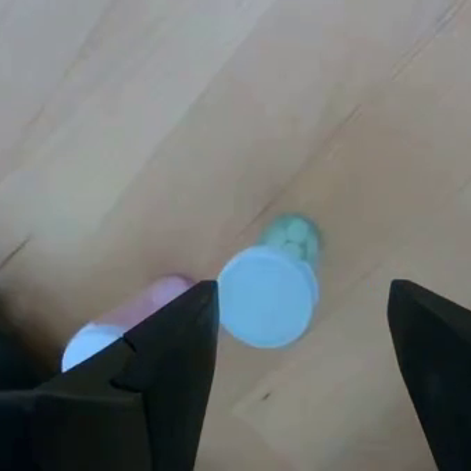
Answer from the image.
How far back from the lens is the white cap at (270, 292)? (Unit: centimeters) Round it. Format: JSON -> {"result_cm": 12}
